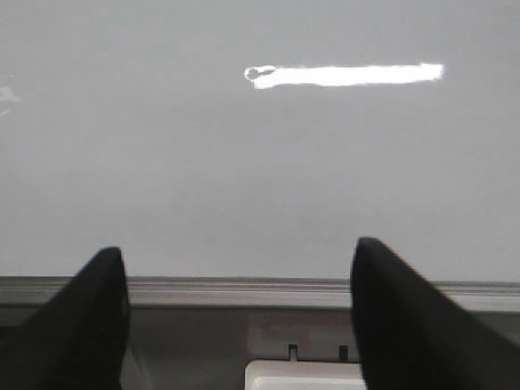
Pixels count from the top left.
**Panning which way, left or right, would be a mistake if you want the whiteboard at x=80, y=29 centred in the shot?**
right

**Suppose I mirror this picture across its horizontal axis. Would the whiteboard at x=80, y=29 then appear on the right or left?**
left

